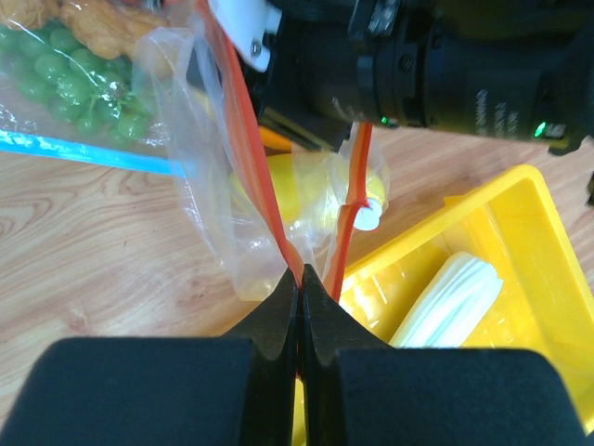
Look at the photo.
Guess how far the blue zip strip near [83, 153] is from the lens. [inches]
10.0 in
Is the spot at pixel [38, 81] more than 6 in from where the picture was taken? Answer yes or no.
yes
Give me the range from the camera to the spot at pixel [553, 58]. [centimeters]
10.2 cm
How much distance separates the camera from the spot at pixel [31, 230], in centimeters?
26.8 cm
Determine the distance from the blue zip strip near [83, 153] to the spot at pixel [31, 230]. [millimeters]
75 mm
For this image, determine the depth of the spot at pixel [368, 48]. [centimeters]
12.9 cm
